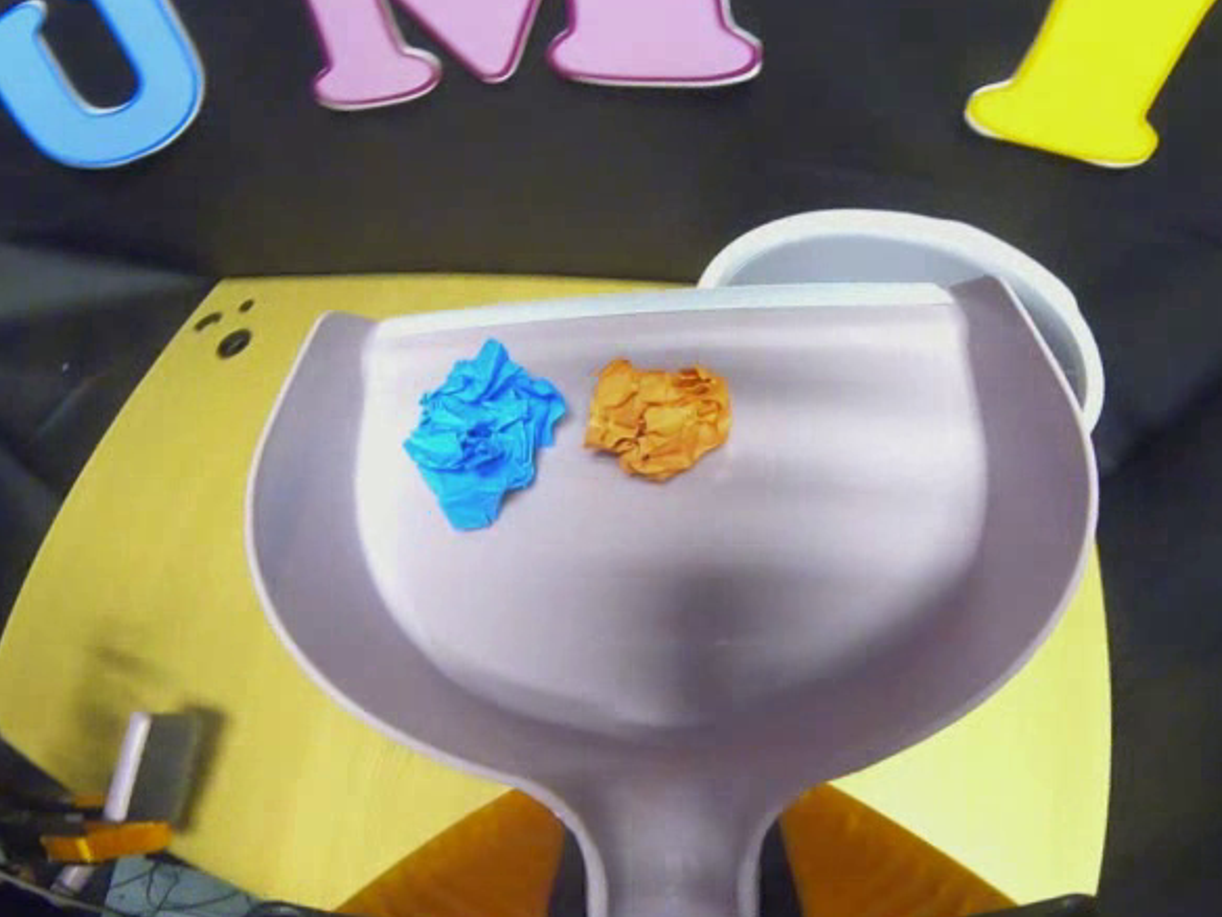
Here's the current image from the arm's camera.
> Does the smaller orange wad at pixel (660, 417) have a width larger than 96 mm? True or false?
false
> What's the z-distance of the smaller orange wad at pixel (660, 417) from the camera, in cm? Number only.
18.0
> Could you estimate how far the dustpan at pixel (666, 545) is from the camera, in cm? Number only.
17.3
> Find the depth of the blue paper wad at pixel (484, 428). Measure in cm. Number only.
18.1
